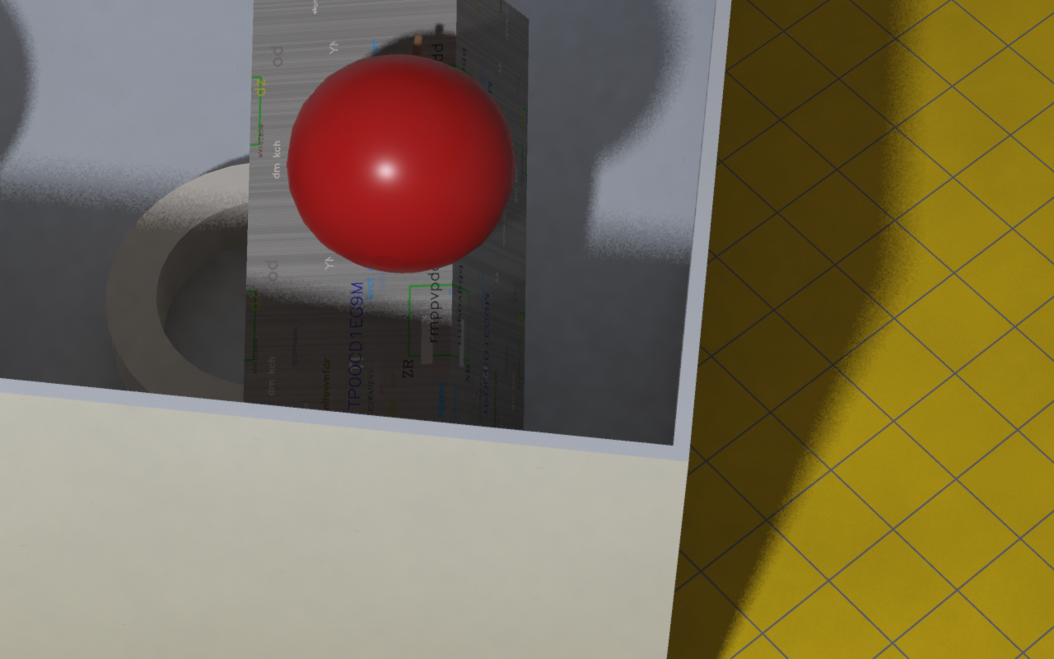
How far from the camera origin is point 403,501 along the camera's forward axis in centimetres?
67.3

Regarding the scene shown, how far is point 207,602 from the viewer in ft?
2.409

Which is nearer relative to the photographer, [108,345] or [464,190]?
[464,190]

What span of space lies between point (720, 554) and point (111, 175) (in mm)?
263

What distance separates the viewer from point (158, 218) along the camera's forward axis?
0.916m

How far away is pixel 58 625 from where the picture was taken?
0.757 meters

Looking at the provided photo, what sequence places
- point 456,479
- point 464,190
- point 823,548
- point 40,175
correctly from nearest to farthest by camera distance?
1. point 456,479
2. point 464,190
3. point 823,548
4. point 40,175

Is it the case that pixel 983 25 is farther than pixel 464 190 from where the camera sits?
Yes

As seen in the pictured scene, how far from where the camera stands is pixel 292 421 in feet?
2.120

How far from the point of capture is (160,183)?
3.129 ft

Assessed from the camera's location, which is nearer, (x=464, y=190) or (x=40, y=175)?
(x=464, y=190)

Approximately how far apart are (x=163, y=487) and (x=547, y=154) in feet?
1.035

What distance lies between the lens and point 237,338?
91.8 centimetres

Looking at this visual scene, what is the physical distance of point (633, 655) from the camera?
28.80 inches

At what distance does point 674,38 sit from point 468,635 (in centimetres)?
33.1

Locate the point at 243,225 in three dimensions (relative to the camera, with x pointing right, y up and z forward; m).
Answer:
(-0.100, 0.037, 0.930)

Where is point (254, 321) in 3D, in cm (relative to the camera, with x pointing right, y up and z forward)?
(-8.2, 0.2, 79.6)

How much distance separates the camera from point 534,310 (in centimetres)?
92.5

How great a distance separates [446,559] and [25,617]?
13.7 centimetres

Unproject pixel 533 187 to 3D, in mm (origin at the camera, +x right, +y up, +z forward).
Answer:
(2, 51, 954)

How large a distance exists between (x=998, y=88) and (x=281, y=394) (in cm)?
33.3

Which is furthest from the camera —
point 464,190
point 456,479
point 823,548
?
point 823,548

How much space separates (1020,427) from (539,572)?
26.6 centimetres
